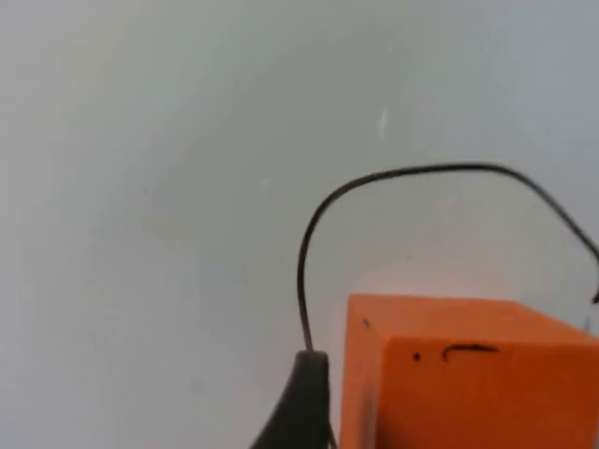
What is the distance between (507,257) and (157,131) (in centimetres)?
10.6

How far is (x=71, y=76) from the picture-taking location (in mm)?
155

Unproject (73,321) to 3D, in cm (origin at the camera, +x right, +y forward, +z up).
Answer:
(-6.5, 16.6, -2.3)

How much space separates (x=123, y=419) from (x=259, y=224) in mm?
71

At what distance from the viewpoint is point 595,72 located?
0.158 m

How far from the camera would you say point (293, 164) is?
160 millimetres

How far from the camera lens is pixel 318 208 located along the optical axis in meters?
0.162

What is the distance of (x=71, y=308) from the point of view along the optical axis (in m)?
0.165

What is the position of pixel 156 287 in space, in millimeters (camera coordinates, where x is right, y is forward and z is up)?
(-41, 165, -13)

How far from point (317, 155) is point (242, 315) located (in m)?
0.051

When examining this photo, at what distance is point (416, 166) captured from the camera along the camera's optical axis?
161mm

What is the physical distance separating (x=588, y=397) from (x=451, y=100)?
83 mm

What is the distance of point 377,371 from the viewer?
0.118m

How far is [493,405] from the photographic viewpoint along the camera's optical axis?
117 millimetres

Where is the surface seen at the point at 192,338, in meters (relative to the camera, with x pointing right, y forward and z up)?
(-0.031, 0.167, -0.029)

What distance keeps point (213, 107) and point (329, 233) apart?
0.048 meters

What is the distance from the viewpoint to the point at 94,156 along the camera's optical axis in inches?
6.26

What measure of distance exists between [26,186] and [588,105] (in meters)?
0.157
